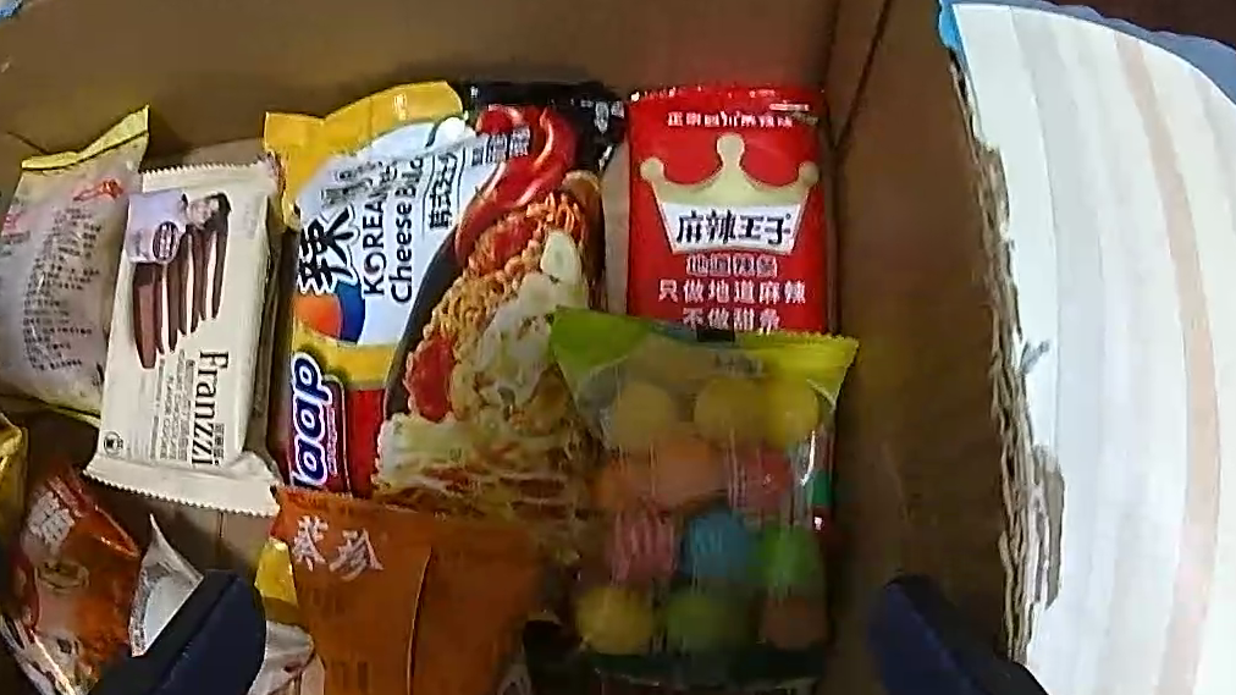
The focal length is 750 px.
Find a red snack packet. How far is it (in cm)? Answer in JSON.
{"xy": [729, 216], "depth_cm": 20.9}
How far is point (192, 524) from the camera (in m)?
0.236
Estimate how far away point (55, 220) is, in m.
0.232
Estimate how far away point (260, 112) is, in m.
0.244
